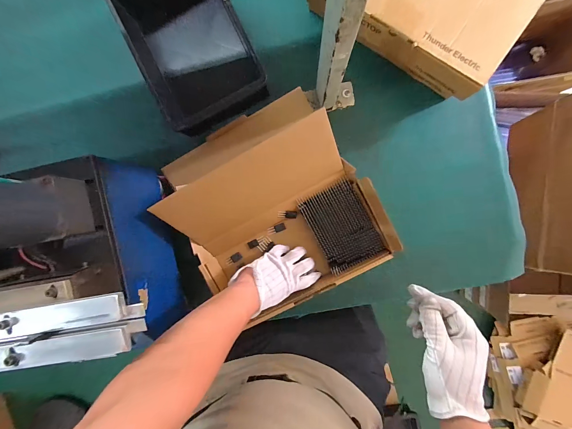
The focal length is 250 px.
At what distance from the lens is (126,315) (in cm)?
24.2

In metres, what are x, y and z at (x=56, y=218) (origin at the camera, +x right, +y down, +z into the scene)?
(-0.287, 0.005, 0.319)

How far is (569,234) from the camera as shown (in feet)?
2.125

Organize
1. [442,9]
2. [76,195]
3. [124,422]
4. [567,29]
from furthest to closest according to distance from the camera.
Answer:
[567,29] > [442,9] > [76,195] > [124,422]

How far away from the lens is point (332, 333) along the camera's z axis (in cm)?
54.3

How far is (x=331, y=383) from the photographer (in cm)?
41.2

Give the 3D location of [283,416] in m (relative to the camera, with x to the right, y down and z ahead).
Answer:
(-0.002, 0.227, 0.286)

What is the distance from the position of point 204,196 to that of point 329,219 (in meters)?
0.242

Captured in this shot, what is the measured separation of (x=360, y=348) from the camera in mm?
534

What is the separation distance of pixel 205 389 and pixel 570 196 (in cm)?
92.6

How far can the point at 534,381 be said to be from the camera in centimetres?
107.8

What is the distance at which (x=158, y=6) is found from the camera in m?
0.599

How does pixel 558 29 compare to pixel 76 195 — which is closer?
pixel 76 195

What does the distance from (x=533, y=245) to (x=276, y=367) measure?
80.8 cm

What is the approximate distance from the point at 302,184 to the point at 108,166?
0.321 meters

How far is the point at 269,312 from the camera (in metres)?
0.483

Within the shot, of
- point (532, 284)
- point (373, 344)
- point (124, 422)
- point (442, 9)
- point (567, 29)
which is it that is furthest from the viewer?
point (532, 284)

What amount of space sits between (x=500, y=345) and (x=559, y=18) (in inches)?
54.09

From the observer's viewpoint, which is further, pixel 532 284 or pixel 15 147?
pixel 532 284

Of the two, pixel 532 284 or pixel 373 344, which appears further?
pixel 532 284

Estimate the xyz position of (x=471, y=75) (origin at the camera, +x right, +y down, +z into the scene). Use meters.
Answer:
(0.288, -0.217, 0.396)

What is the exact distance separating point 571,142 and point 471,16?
21.12 inches

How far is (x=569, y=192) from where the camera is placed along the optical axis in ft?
2.139
